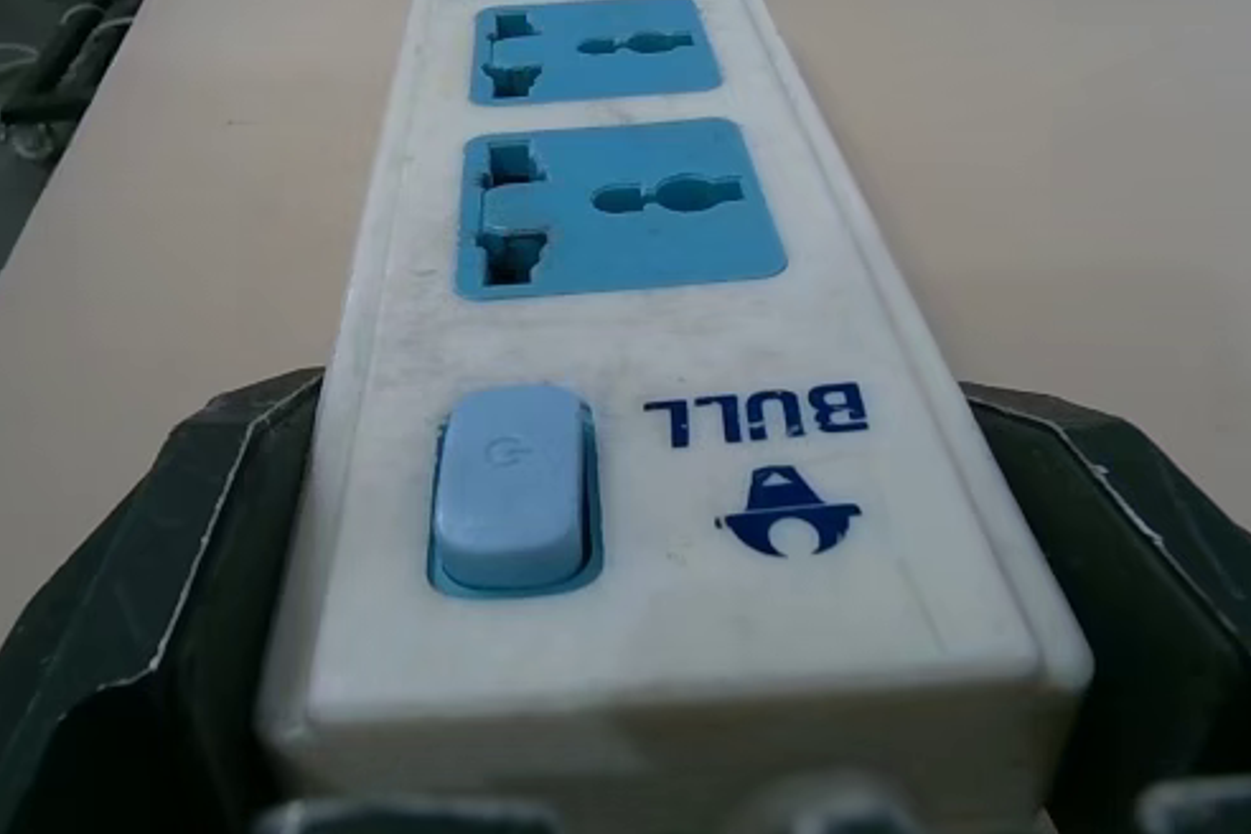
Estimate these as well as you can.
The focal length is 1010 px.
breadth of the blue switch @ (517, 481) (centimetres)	1
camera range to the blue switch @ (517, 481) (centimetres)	7
